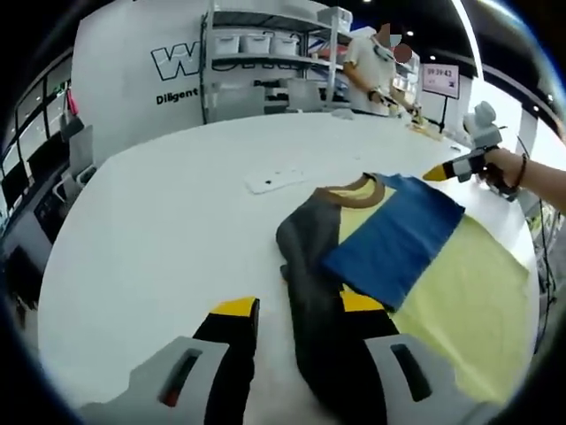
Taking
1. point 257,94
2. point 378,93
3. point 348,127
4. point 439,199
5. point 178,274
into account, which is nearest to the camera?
point 178,274

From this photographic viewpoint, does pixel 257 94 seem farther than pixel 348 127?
Yes

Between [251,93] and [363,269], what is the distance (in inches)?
69.40

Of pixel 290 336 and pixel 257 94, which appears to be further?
pixel 257 94

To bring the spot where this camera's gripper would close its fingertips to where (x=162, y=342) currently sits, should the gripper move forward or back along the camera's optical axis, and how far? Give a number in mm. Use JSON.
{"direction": "back", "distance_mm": 24}

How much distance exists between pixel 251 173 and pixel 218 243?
16.0cm

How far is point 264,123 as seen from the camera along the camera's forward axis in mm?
653

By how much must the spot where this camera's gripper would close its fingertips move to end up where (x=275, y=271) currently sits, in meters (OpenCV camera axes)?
(-0.009, 0.005, 0.045)

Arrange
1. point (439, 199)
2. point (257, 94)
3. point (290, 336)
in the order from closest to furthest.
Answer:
point (290, 336) < point (439, 199) < point (257, 94)

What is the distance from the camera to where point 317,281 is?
154 millimetres

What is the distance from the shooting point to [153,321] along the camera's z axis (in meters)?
0.11

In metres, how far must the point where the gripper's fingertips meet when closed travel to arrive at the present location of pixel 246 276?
0.05

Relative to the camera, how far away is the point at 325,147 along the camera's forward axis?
1.444 ft

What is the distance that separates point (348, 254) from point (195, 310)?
0.505 feet

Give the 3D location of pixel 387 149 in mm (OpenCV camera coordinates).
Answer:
(306, -193, 491)

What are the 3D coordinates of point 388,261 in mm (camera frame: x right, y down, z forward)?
(105, 51, 169)

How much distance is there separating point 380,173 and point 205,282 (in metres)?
0.36

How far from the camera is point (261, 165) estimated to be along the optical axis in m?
0.34

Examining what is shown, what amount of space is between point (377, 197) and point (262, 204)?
171mm

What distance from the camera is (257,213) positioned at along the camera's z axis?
23.4 centimetres

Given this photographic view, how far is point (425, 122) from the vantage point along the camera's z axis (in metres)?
1.29

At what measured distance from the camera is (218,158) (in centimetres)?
37.6

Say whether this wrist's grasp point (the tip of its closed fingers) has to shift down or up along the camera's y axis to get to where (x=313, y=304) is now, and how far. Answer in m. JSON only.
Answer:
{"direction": "down", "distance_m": 0.022}

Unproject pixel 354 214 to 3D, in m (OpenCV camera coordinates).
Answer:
(0.086, 0.003, 0.230)

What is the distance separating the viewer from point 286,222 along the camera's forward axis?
8.20 inches

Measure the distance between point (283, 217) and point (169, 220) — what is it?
0.506 ft

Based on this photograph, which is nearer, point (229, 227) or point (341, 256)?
point (341, 256)
